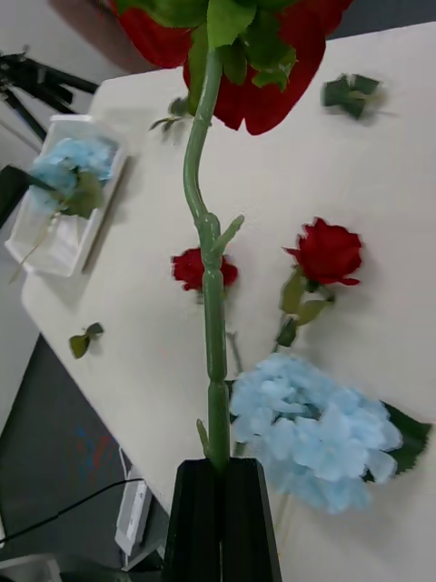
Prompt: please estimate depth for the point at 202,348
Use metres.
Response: 0.547 m.

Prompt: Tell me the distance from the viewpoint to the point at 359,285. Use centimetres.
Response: 40.4 cm from the camera.

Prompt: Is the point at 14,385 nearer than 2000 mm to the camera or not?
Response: no

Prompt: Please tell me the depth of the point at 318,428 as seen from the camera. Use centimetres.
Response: 32.3 cm from the camera.

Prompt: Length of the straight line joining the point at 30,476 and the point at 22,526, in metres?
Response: It comes to 0.301 m.

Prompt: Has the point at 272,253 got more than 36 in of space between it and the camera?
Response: no

